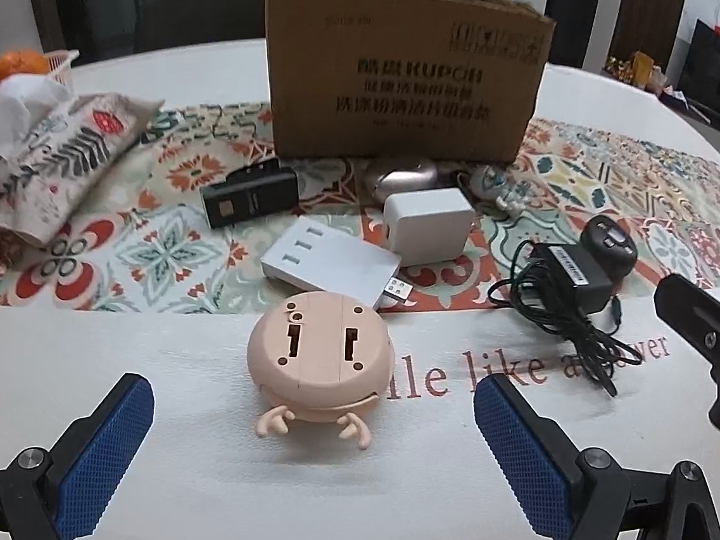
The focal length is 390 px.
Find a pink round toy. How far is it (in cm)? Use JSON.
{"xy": [319, 351], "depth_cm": 17.0}
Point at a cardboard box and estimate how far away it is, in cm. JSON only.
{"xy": [379, 65], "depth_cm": 26.1}
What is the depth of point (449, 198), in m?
0.229
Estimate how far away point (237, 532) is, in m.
0.146
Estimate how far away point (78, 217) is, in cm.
29.2
